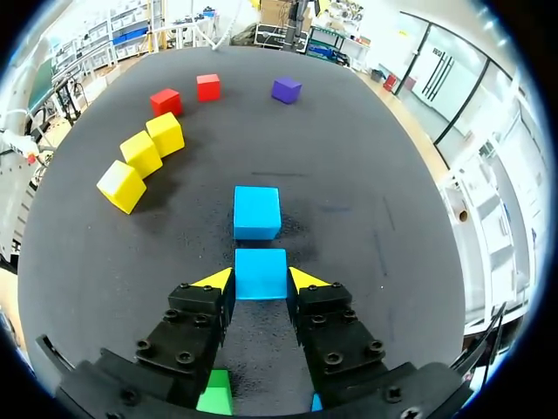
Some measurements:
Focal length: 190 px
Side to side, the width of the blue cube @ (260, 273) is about 3 cm.
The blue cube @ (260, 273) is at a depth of 10 cm.
